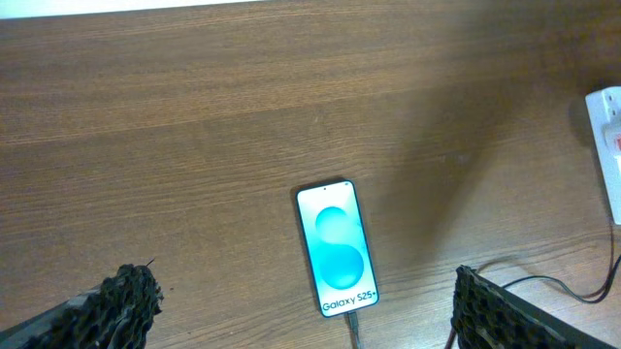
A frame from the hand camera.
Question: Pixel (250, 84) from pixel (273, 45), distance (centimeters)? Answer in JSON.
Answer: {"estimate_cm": 6.2}

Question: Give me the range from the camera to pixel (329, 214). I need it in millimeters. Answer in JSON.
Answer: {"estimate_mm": 390}

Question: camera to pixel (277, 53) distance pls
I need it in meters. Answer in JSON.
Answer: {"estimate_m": 0.408}

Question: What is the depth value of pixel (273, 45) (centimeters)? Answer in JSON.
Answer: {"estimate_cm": 40.9}

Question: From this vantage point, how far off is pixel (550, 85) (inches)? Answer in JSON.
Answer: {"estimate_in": 18.9}

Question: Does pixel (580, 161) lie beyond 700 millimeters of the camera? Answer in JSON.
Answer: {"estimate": false}

